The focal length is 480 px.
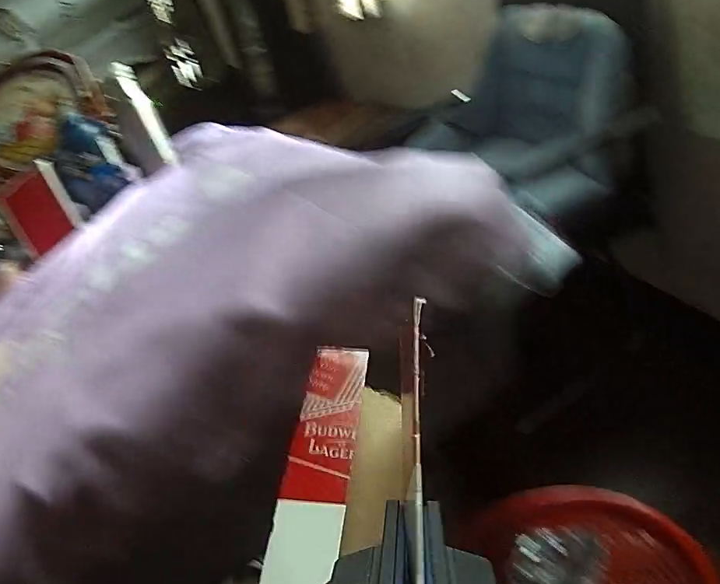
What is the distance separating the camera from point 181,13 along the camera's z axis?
243.0 centimetres

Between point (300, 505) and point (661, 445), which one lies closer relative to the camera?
point (300, 505)

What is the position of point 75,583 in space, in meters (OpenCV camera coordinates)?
(-0.146, 0.131, 0.172)

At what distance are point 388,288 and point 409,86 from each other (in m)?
1.47

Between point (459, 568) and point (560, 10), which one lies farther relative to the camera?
point (560, 10)

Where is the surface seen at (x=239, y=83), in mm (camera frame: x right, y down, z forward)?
(-570, -992, 2048)

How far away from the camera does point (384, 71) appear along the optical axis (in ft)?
5.17

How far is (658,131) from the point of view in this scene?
804 mm

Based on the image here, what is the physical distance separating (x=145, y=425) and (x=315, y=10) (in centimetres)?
143.8

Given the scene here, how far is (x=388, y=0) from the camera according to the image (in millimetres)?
1318

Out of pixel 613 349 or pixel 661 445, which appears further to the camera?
pixel 613 349

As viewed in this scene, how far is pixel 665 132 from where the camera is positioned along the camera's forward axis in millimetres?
791

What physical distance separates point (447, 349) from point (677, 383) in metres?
0.97

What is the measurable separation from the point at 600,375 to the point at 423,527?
1085mm

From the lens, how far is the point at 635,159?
0.74 m

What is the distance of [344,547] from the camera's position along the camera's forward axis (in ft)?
0.33

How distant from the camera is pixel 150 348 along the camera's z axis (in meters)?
0.22

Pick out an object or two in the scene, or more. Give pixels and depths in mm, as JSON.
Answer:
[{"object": "flattened red-and-white cardboard beer carton", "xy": [323, 456], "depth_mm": 122}, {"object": "round red plastic basket", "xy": [626, 565], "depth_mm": 249}]
